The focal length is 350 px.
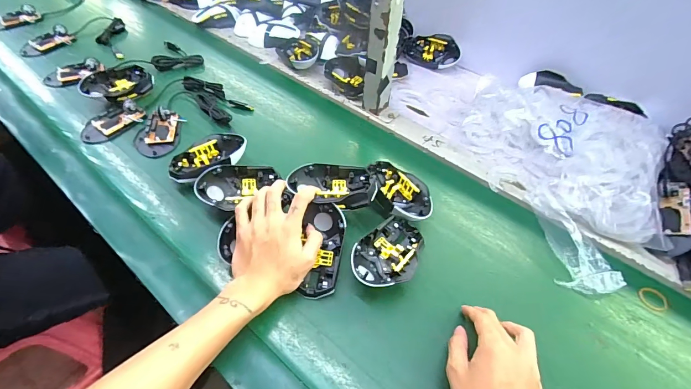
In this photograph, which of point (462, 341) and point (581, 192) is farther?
point (581, 192)

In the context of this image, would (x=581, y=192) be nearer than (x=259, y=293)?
No

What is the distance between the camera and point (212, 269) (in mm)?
463

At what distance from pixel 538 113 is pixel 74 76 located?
2.834 ft

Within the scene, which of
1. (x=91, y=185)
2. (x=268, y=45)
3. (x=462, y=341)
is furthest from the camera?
(x=268, y=45)

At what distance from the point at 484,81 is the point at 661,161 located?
0.320 meters

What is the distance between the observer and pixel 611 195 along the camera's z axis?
0.488 metres

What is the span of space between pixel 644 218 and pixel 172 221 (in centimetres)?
64.4

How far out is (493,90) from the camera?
62.6 centimetres

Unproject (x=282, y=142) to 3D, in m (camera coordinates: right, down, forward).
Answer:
(-0.114, -0.095, 0.643)

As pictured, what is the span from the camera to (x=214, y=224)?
504 millimetres

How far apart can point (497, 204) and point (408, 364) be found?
0.930 ft

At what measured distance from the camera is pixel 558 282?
18.23 inches

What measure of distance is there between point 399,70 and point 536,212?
396 millimetres

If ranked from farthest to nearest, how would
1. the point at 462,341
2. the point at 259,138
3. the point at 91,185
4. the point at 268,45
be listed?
the point at 268,45 → the point at 259,138 → the point at 91,185 → the point at 462,341

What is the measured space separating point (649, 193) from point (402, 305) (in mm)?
365

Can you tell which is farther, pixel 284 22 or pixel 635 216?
pixel 284 22

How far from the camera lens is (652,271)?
0.476 m

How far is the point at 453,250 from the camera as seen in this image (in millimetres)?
495

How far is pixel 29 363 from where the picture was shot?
106.0 centimetres

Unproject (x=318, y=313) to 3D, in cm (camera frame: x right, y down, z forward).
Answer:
(-3.3, 14.5, 43.0)

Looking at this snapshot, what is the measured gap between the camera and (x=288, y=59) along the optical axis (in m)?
0.760

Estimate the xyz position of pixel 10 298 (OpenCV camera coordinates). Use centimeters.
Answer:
(-57.1, 17.7, 59.8)
